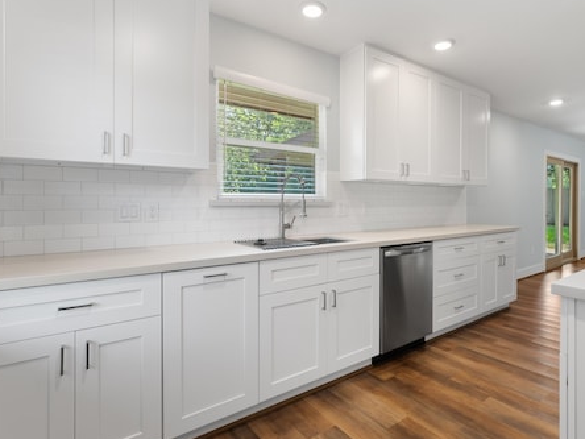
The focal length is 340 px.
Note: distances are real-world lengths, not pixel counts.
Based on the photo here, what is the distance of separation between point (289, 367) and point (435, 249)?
1.58 metres

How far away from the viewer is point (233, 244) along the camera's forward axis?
2.38 meters

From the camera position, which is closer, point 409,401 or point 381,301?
point 409,401

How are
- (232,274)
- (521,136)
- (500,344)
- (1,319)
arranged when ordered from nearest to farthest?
(1,319), (232,274), (500,344), (521,136)

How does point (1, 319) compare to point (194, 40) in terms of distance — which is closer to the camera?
point (1, 319)

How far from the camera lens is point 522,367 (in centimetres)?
237

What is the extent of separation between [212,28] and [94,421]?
238 centimetres

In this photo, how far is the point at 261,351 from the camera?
6.59ft

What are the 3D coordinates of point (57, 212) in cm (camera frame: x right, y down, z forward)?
(-124, -4, 204)

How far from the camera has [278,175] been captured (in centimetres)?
278

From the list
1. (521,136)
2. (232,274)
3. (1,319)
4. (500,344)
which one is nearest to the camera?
(1,319)

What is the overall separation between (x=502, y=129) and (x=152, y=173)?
4701 mm

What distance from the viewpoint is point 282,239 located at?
102 inches

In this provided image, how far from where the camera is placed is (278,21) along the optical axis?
8.25ft

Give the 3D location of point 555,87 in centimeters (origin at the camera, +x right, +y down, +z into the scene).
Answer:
(302, -151, 346)

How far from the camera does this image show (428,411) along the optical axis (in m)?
1.96

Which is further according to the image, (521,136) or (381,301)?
(521,136)

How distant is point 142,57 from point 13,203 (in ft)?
3.26

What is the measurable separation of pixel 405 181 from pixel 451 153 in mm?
739

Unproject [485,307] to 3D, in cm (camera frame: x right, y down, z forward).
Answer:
(201, 91, 329)

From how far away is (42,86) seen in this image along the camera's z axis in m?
1.75

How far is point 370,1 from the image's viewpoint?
2174mm

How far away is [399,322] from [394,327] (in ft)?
0.21
